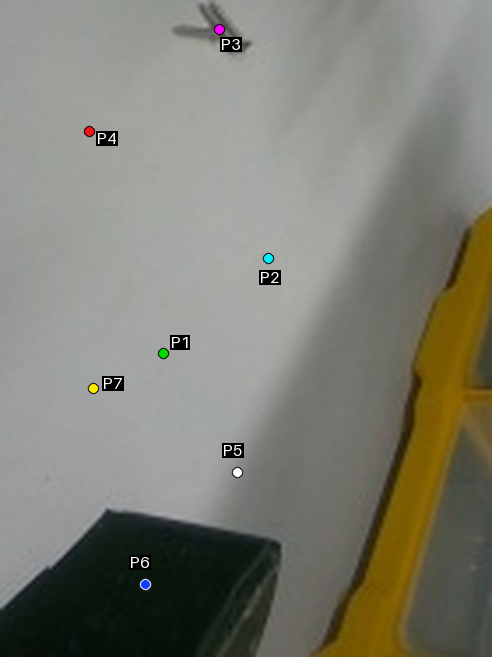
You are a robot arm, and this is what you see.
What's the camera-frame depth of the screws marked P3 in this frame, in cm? 29.3 centimetres
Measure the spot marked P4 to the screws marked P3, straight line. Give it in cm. 8.8 centimetres
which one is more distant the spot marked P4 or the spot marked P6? the spot marked P4
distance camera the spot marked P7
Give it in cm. 23.6 centimetres
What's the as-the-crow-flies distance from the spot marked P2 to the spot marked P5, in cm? 8.2 centimetres
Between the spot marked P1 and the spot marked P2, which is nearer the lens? the spot marked P1
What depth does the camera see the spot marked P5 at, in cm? 28.4 centimetres
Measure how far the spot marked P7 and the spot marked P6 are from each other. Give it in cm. 14.4 centimetres
